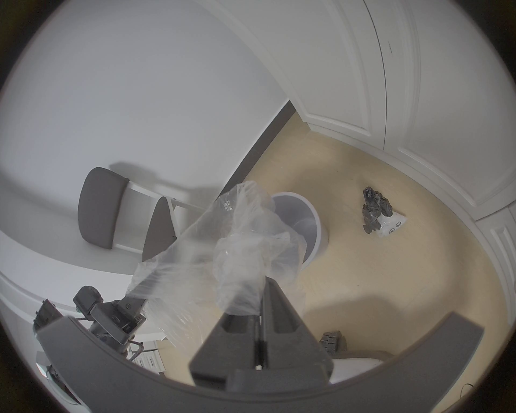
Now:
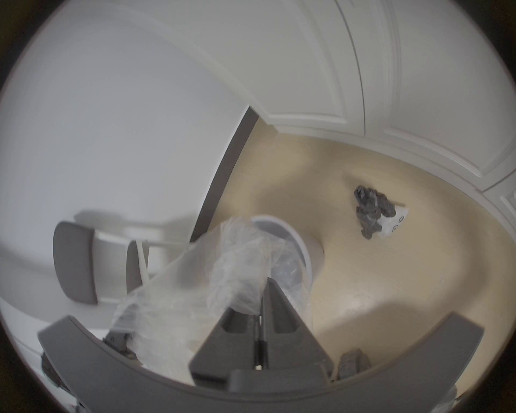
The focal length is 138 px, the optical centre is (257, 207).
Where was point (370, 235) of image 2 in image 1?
[370, 230]
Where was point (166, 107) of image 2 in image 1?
[217, 86]
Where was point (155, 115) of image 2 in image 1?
[206, 91]
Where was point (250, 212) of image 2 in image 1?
[271, 193]
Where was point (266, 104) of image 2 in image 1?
[306, 104]
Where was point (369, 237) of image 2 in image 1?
[369, 232]
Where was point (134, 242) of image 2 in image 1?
[164, 198]
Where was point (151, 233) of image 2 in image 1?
[179, 194]
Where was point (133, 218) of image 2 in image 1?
[166, 178]
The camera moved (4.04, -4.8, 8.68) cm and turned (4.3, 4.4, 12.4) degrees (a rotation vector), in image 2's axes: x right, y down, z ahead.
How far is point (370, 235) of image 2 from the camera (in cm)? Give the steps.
Same point in image 1: (370, 230)
Lens distortion: too large to triangulate
Depth by eye ~ 29.8 cm
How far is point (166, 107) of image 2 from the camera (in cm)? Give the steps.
Same point in image 1: (217, 86)
Lens distortion: too large to triangulate
Depth by eye ~ 42.2 cm
